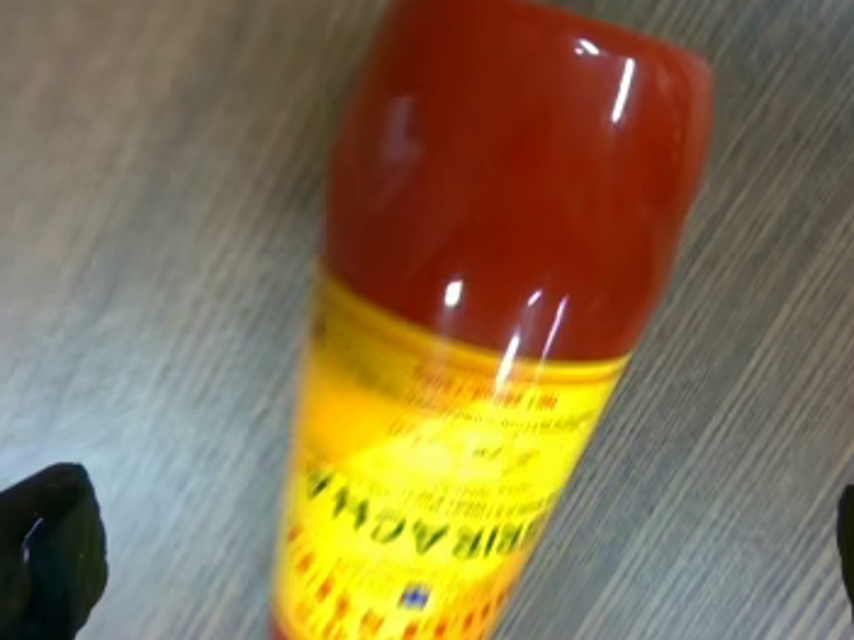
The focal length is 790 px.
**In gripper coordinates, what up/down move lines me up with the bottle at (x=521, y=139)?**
Up: 32 mm

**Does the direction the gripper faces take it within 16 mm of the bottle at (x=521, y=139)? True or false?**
False

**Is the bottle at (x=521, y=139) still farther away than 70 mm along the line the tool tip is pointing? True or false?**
False

